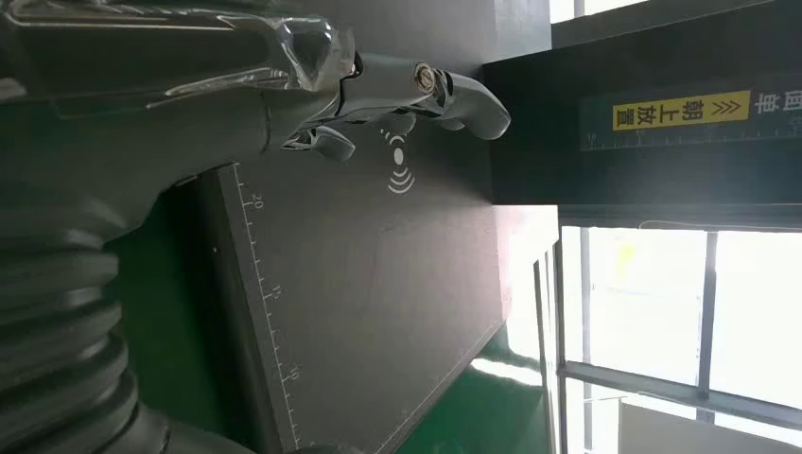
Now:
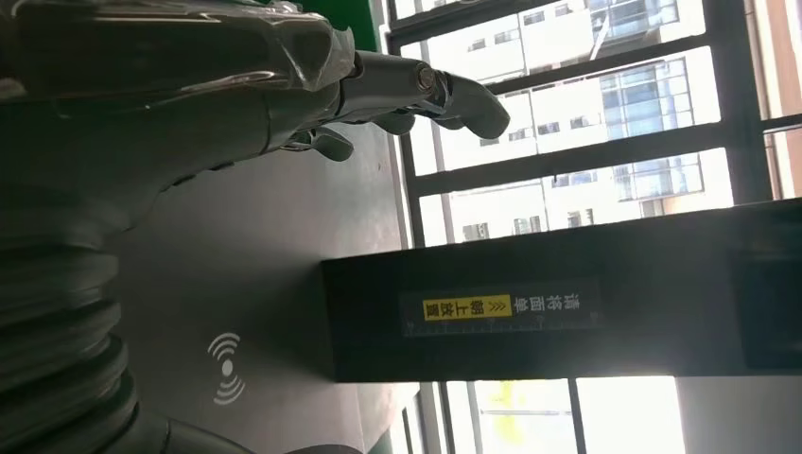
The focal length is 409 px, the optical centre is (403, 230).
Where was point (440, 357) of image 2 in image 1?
[626, 175]
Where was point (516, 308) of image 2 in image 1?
[758, 109]
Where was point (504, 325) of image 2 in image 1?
[732, 133]
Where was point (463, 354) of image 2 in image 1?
[662, 171]
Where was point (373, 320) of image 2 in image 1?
[543, 132]
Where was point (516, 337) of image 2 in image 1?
[748, 148]
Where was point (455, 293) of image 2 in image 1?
[661, 93]
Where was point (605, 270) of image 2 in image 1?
out of view
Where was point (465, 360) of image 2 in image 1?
[663, 180]
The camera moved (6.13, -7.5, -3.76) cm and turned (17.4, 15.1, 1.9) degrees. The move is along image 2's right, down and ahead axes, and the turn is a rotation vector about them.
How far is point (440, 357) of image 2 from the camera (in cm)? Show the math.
In image 1: (626, 175)
Lens distortion: small
Corrected for the turn = (626, 175) rotated by (-17.4, -15.1, -1.9) degrees = (501, 295)
Disparity in y = 295 − 357 = -62 px
Pixels from centre = 295 − 230 = 65 px
Depth = (focal length × move down − pixels from centre × move ahead) ÷ disparity = (409 × (-7.5) − 65 × (-3.76)) ÷ (-62) = (-3067.5 − (-244.4)) ÷ (-62) = -2823.1 ÷ (-62) = 45.5 cm
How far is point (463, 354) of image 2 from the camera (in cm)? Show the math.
In image 1: (662, 171)
Lens distortion: small
Corrected for the turn = (662, 171) rotated by (-17.4, -15.1, -1.9) degrees = (530, 290)
Disparity in x = 530 − 463 = 67 px
Pixels from centre = 530 − 403 = 127 px
Depth = (focal length × move right − pixels from centre × move ahead) ÷ disparity = (409 × 6.13 − 127 × (-3.76)) ÷ 67 = (2507.17 − (-477.52)) ÷ 67 = 2984.69 ÷ 67 = 44.5 cm
